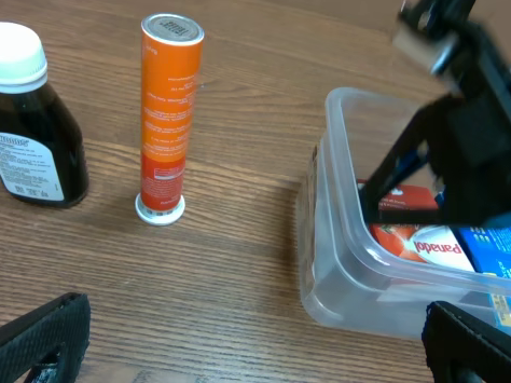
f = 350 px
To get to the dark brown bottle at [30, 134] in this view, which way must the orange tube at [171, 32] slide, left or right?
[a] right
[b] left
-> [b]
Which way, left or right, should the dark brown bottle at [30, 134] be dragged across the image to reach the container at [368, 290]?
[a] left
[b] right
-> [b]
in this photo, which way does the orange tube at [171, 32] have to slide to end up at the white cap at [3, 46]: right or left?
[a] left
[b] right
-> [a]
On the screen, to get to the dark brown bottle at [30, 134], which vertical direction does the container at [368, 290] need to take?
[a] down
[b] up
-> [b]
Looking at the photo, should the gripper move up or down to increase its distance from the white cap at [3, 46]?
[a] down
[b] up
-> [a]
